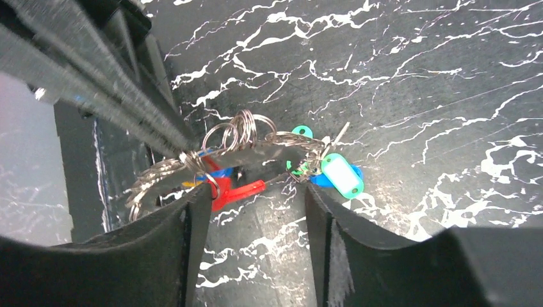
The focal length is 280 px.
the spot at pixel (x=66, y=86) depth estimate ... 4 inches
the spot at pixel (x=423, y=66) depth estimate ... 10 inches
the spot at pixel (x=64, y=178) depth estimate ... 14 inches
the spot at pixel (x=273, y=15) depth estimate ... 12 inches
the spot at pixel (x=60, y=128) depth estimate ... 14 inches
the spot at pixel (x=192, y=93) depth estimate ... 13 inches
